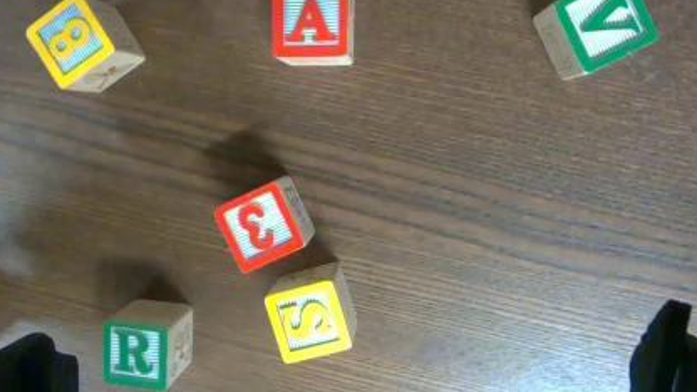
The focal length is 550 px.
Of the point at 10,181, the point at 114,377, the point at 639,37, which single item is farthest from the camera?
the point at 10,181

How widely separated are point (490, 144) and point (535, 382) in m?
0.111

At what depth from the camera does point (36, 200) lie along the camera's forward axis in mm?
264

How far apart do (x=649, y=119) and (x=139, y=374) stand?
0.247 metres

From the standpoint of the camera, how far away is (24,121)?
0.258m

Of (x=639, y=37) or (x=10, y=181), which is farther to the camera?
(x=10, y=181)

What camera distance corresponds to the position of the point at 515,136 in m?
0.241

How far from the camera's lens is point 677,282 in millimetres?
245

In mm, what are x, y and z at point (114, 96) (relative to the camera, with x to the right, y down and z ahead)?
(-112, -48, 253)

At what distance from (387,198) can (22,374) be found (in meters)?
0.185

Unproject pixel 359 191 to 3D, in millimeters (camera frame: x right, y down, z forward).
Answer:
(5, -2, 250)

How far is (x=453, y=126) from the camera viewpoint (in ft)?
0.797

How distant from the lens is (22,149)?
0.855 feet

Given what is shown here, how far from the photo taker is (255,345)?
0.869ft

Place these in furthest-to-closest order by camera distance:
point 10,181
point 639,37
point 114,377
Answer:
point 10,181 → point 114,377 → point 639,37

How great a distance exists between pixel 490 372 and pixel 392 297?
5.6cm

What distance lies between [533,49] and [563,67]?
0.053 ft

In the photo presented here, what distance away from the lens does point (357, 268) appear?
25.5cm

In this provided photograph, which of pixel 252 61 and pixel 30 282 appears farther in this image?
pixel 30 282

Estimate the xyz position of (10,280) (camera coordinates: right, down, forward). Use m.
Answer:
(-0.172, 0.043, 0.271)

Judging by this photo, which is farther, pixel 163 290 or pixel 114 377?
pixel 163 290

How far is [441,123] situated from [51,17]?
17.4cm

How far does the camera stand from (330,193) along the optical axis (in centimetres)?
25.1
